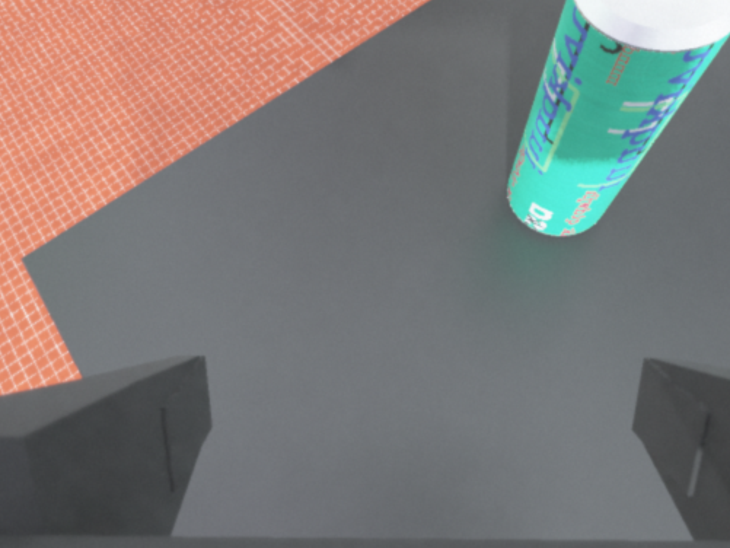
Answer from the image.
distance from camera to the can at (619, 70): 6.5 inches
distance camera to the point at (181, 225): 11.7 inches
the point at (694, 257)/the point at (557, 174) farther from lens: the point at (694, 257)
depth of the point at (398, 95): 12.6 inches
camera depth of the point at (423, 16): 13.5 inches
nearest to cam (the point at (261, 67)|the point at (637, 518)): the point at (637, 518)
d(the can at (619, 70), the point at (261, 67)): 56.2 inches
